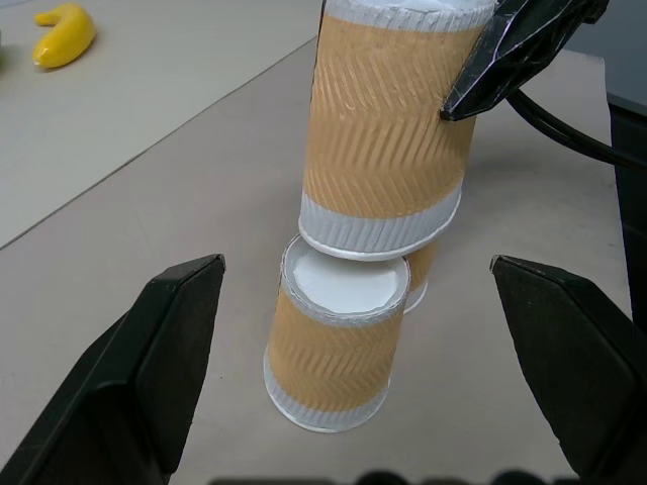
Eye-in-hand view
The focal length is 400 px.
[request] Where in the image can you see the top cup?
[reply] (388, 131)
